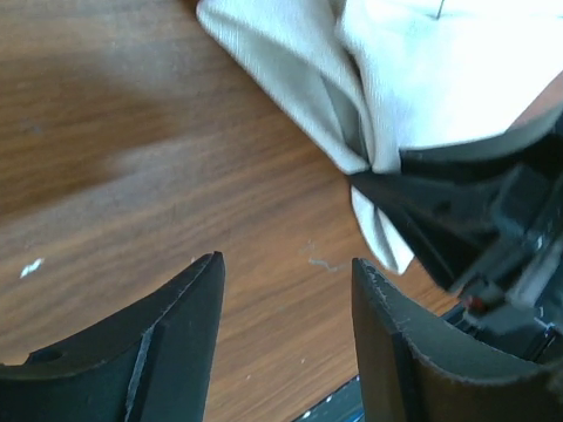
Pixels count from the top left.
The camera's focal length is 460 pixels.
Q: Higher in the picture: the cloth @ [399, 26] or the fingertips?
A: The cloth @ [399, 26]
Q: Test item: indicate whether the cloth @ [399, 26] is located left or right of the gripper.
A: Right
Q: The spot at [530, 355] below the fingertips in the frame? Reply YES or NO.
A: YES
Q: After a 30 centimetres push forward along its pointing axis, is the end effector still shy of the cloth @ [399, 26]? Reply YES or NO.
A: NO
